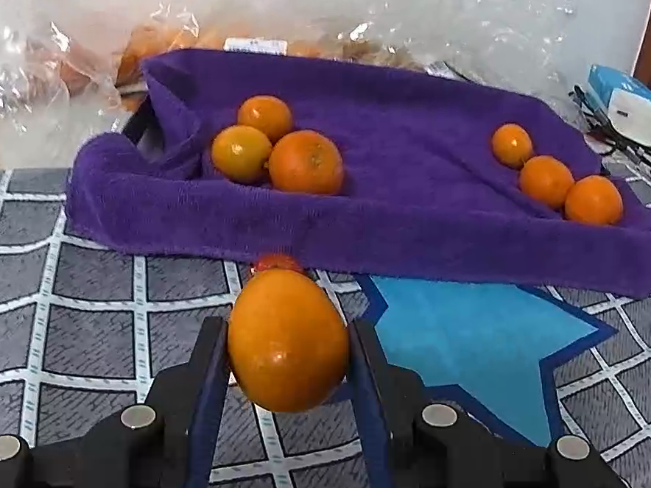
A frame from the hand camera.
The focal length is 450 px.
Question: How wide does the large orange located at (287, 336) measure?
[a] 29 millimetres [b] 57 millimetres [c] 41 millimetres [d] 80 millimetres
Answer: [a]

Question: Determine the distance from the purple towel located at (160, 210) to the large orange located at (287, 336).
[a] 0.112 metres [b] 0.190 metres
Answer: [a]

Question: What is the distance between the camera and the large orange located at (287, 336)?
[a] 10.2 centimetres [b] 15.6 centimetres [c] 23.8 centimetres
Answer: [a]

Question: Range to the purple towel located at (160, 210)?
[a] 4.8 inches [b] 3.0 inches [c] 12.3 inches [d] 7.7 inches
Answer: [d]

